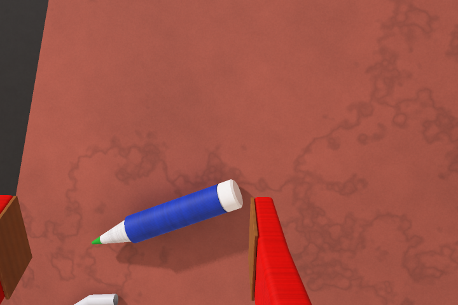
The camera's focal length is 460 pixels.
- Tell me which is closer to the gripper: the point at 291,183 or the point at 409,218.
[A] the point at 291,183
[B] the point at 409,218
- A
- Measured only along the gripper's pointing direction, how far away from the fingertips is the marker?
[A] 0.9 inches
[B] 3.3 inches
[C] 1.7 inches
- B
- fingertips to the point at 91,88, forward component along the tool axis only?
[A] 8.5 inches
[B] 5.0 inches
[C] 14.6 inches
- B
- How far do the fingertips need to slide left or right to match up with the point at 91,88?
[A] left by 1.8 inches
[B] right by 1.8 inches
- A
